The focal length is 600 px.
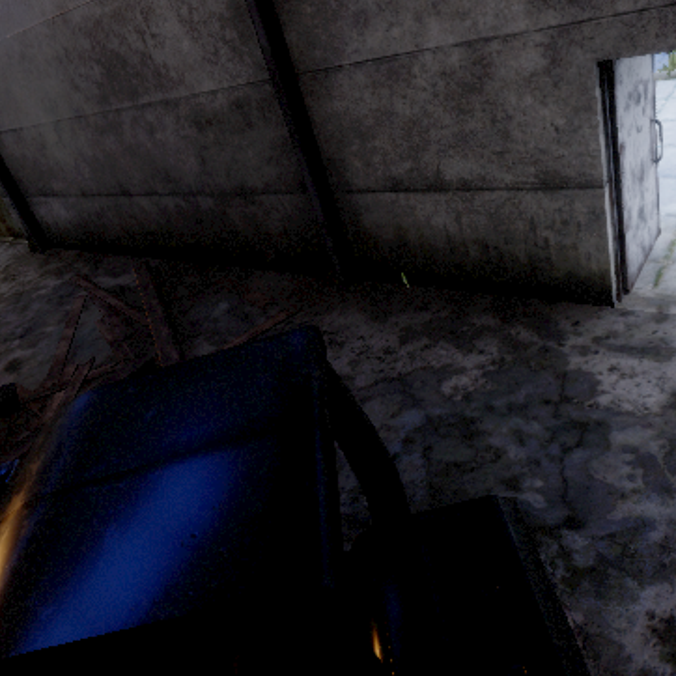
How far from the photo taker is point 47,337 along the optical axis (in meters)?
8.53

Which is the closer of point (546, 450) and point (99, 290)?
point (546, 450)

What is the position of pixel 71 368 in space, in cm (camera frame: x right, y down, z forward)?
(-334, 36, 738)

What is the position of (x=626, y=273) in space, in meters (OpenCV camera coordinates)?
(2.58, -0.61, 5.47)

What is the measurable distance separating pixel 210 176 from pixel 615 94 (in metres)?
4.98

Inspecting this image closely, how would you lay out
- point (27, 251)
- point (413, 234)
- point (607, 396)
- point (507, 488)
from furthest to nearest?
point (27, 251), point (413, 234), point (607, 396), point (507, 488)

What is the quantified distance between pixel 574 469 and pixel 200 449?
3270mm

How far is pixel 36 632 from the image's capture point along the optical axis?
137 cm

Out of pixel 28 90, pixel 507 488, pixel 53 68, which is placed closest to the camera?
pixel 507 488

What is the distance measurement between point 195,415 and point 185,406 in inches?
2.9

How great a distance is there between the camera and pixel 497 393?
5.05 metres

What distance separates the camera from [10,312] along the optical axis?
9766mm

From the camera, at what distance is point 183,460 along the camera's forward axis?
5.59 feet

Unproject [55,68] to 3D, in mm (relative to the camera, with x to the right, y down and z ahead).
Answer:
(-4170, -3979, 8268)

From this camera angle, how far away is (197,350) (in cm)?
701

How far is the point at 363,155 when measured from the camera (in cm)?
607

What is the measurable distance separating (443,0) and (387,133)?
1353 millimetres

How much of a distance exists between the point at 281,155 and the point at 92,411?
5252mm

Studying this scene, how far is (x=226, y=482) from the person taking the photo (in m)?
1.58

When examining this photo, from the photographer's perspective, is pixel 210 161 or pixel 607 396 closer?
pixel 607 396

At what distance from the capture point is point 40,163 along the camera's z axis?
1028 centimetres

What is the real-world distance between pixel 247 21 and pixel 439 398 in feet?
13.8

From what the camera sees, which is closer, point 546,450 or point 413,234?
point 546,450
